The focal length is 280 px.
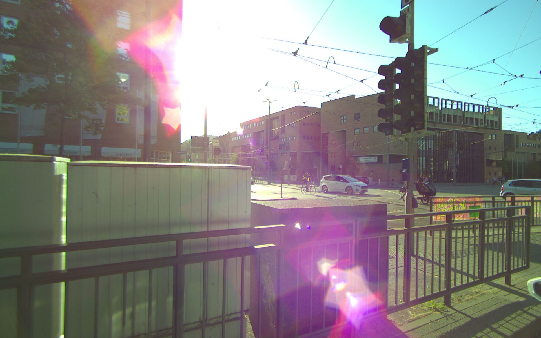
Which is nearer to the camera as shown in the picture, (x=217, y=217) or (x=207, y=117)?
(x=217, y=217)

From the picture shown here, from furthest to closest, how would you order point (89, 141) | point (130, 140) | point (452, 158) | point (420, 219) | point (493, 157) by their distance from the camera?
point (493, 157) > point (452, 158) > point (130, 140) > point (89, 141) > point (420, 219)

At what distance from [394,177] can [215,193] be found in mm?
50945

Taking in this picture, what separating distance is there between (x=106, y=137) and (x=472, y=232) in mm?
26837

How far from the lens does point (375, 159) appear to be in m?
73.5

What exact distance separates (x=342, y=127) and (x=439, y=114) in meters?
23.3

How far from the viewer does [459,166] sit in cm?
6612

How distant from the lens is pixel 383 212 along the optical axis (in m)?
11.3

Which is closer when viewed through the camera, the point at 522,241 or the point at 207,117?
the point at 522,241

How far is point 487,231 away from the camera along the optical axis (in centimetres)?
730

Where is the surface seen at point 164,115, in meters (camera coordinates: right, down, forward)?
(-10.49, -5.20, 26.96)

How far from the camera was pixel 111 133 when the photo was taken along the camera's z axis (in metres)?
24.8

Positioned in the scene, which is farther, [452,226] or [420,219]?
[420,219]

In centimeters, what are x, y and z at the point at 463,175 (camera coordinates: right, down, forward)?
(4606, 92, 6675)

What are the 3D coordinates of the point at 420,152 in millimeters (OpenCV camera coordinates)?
(34681, -4153, 65092)

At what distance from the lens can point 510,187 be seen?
17376 millimetres

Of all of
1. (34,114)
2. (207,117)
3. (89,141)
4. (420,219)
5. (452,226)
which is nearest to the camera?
(452,226)

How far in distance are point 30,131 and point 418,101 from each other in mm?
23037

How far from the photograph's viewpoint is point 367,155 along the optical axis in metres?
66.1

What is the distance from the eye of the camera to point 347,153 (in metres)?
70.4

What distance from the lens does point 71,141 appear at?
2331 centimetres

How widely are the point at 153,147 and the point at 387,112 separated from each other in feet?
83.0

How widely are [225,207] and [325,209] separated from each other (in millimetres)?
4482
